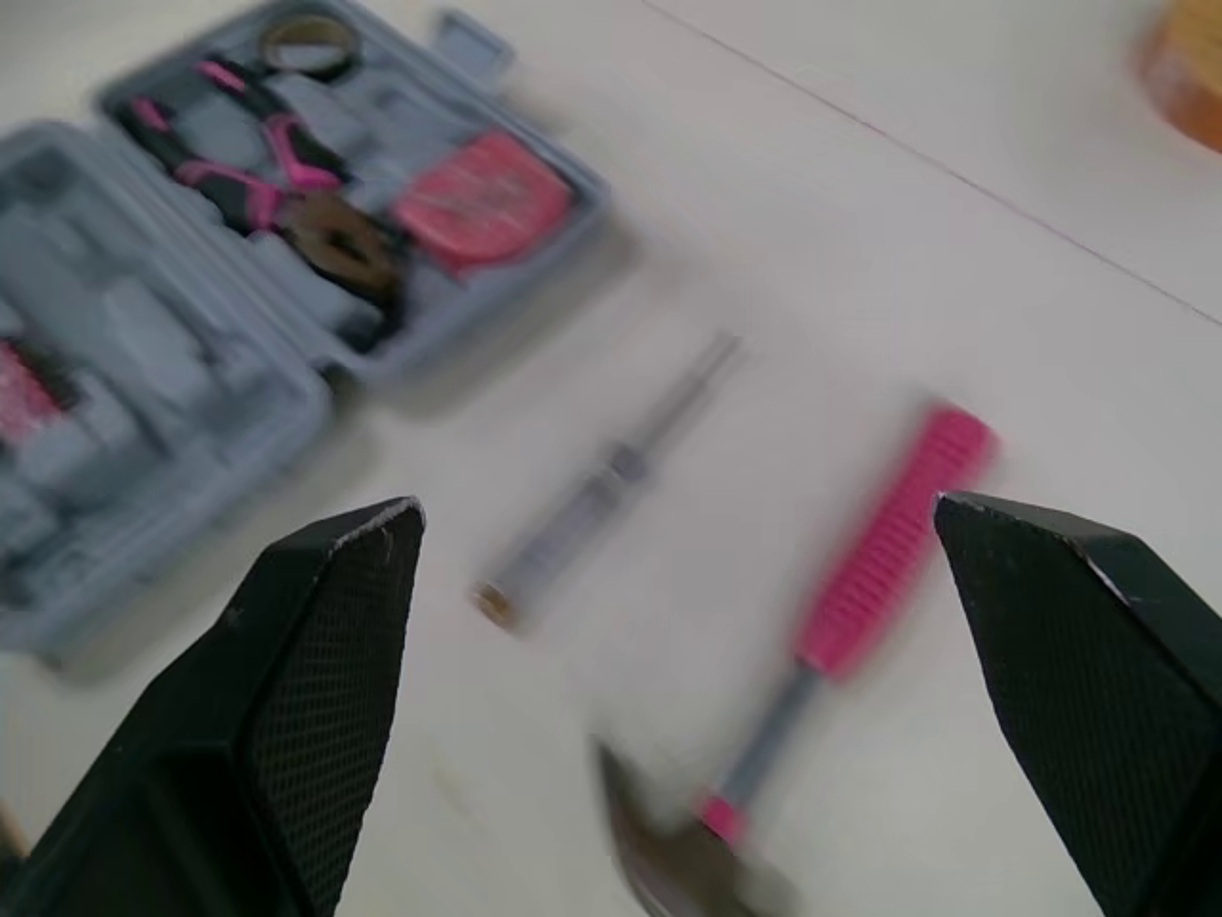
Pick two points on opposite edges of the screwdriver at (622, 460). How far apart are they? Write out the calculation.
Actual size ≈ 13.3 cm
Endpoints: (487, 617), (731, 334)
Size in the image = √((731 - 487)² + (617 - 334)²) = 374 px
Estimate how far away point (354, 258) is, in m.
0.278
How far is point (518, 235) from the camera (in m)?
0.272
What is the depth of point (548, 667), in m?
0.224
